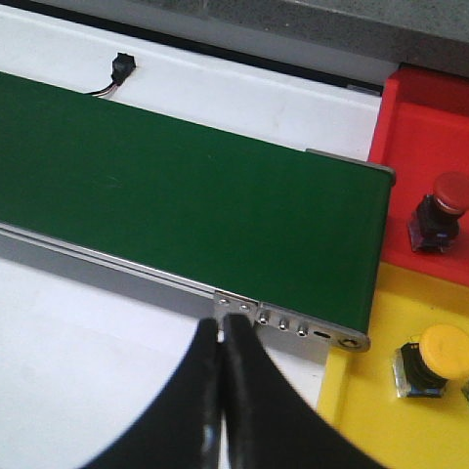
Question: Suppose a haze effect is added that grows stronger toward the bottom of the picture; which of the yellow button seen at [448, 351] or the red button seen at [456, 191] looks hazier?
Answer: The yellow button.

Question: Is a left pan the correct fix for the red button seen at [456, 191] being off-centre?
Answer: No.

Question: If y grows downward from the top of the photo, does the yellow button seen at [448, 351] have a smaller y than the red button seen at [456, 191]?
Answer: No.

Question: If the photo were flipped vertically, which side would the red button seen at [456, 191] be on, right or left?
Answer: Right.

